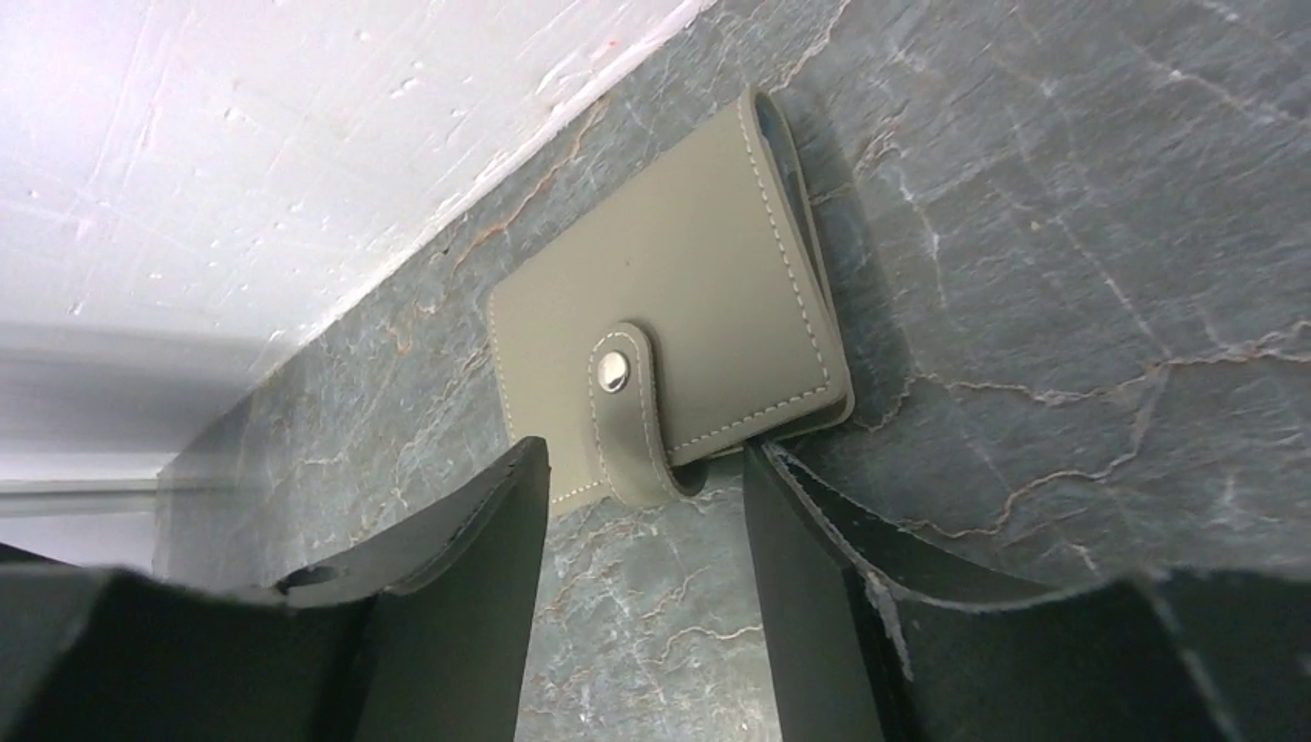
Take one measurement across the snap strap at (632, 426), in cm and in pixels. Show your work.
Real span ≈ 4.1 cm
Opposite edges: (597, 344), (665, 503)
Span in the image = √((665 − 597)² + (503 − 344)²) = 173 px
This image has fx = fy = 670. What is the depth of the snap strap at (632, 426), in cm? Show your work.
Depth = focal length × real span ÷ span in the image = 670 × 4.1 ÷ 173 = 15.9 cm
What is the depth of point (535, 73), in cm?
20.6
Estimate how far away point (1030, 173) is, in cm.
12.2
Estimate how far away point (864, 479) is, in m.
0.138
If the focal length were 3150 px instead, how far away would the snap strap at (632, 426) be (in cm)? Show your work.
Depth = focal length × real span ÷ span in the image = 3150 × 4.1 ÷ 173 = 74.7 cm
